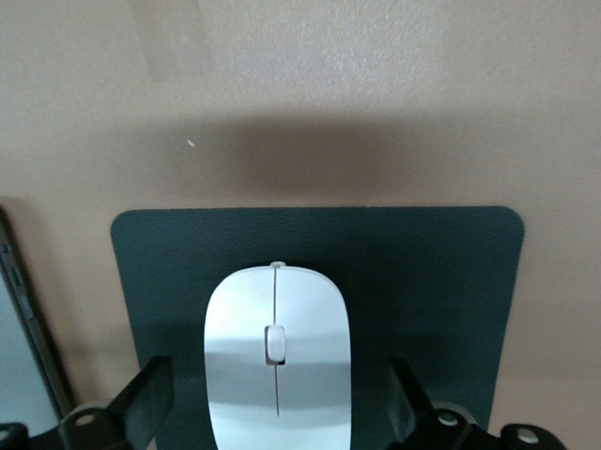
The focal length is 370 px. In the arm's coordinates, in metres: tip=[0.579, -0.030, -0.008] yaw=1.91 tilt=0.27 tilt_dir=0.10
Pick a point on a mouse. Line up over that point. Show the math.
Mouse: at (278, 333)
Going straight down, the gripper lands at: (280, 366)
Gap right in the image ≈ 0.003 m
Gap up in the image ≈ 0.029 m
Image right, in the arm's axes = (cos(yaw), sin(yaw)) = (cos(1.91), sin(1.91)) = (-0.333, 0.943)
Image up, in the arm's axes = (-sin(yaw), cos(yaw)) = (-0.943, -0.333)
Move = gap right * image right + gap up * image up = 0.003 * (-0.333, 0.943) + 0.029 * (-0.943, -0.333) = (-0.028, -0.007) m
Goal = tip + move = (0.579, -0.030) + (-0.028, -0.007) = (0.551, -0.037) m
Distance to move = sqrt((-0.028)^2 + (-0.007)^2) = 0.029 m
Already lined up (within 0.02 m)? 0.029 >= 0.02, so no
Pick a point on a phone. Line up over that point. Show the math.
Phone: at (36, 393)
Going straight down, the gripper lands at: (280, 366)
Gap right in the image ≈ -0.110 m
Gap up in the image ≈ -0.009 m
Image right, in the arm's axes = (cos(yaw), sin(yaw)) = (cos(1.91), sin(1.91)) = (-0.333, 0.943)
Image up, in the arm's axes = (-sin(yaw), cos(yaw)) = (-0.943, -0.333)
Move = gap right * image right + gap up * image up = -0.110 * (-0.333, 0.943) + (-0.009) * (-0.943, -0.333) = (0.045, -0.101) m
Goal = tip + move = (0.579, -0.030) + (0.045, -0.101) = (0.624, -0.131) m
Distance to move = sqrt(0.045^2 + (-0.101)^2) = 0.111 m
Already lined up (within 0.02 m)? 0.111 >= 0.02, so no
